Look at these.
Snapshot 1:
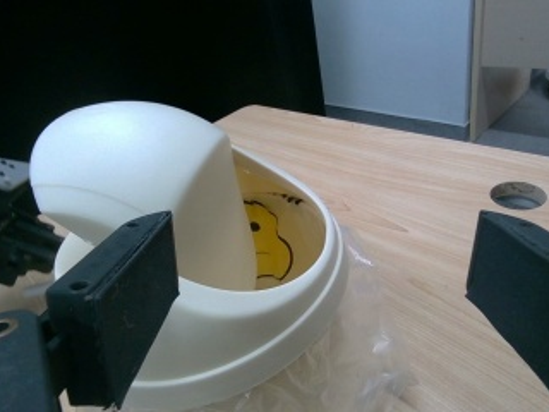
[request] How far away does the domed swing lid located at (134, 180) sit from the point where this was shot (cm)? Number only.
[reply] 12.5
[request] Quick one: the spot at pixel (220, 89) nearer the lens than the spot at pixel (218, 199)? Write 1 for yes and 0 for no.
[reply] 0
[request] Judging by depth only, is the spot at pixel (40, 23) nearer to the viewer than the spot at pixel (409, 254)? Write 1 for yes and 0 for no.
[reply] 0
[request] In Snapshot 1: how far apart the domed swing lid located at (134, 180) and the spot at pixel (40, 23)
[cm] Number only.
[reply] 134.0
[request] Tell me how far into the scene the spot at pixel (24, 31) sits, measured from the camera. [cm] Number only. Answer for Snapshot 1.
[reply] 113.4
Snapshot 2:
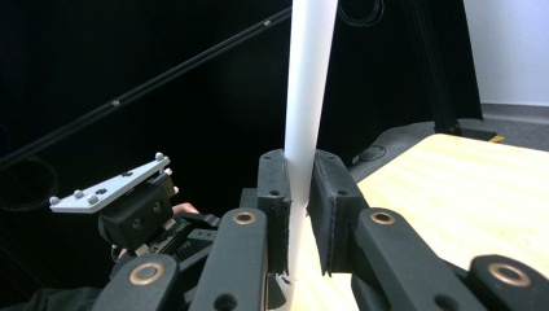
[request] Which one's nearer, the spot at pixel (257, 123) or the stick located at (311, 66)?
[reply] stick located at (311, 66)
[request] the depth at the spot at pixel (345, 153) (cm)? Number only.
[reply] 161.0
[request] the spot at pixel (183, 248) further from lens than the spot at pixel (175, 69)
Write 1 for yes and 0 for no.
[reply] 0
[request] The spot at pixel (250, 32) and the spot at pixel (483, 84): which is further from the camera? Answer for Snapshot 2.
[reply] spot at pixel (483, 84)
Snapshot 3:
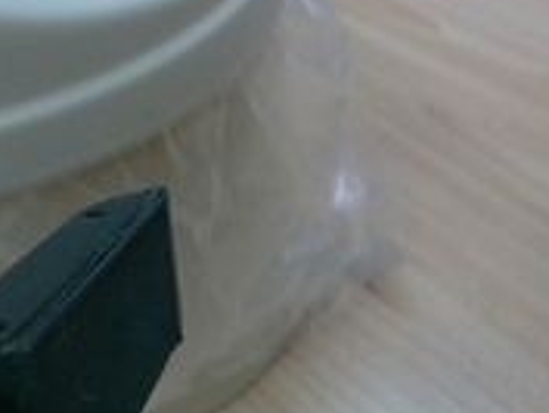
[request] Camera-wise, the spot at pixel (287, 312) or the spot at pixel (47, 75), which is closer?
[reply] spot at pixel (47, 75)
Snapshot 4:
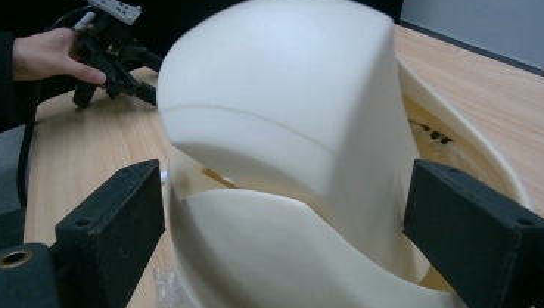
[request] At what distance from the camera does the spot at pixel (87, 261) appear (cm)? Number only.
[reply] 6.0
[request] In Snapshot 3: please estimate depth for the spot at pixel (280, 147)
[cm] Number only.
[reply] 17.6
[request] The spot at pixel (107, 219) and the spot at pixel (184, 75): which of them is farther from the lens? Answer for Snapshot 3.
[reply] spot at pixel (184, 75)
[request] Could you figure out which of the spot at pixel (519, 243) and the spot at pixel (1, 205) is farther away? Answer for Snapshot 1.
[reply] spot at pixel (1, 205)
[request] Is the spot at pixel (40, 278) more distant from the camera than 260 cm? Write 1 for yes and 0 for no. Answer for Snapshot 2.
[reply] 0
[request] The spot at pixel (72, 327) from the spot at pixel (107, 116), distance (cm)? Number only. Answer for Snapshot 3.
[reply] 6.2
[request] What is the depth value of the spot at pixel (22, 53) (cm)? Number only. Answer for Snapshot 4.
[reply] 36.8
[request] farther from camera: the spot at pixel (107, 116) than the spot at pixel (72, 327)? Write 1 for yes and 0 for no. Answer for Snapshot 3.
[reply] 1
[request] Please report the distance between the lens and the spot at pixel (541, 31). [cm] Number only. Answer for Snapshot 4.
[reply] 125.8
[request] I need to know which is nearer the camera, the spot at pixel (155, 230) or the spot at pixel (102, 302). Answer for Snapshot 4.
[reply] spot at pixel (102, 302)
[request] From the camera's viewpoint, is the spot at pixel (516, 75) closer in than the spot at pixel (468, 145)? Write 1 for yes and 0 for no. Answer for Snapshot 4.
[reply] 0
